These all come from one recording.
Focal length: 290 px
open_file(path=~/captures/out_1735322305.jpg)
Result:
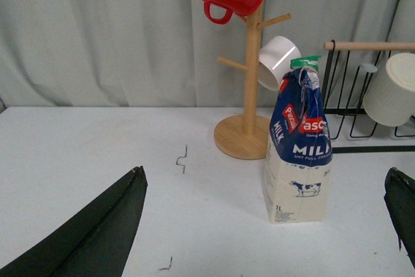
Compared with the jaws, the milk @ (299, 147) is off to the right.
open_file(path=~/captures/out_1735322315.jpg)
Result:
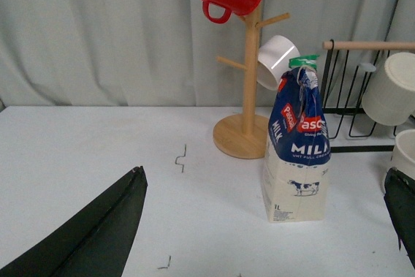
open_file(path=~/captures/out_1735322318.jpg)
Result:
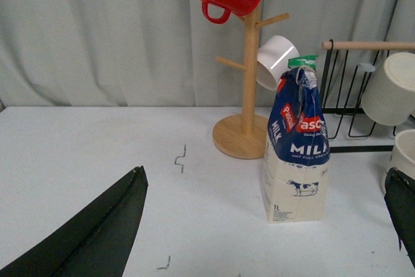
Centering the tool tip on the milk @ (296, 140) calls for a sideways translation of 6 centimeters to the right.
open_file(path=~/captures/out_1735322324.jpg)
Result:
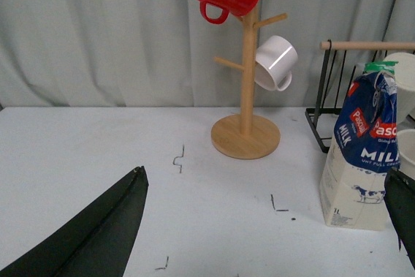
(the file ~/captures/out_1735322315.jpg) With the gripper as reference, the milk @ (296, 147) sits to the right.
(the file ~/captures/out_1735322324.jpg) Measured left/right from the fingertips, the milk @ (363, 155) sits 13 centimeters to the right.
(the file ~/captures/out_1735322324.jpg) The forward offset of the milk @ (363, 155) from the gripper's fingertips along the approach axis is 16 centimeters.
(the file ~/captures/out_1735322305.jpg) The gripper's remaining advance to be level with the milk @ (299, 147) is 17 centimeters.
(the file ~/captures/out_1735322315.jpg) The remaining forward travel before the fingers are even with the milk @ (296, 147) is 17 centimeters.
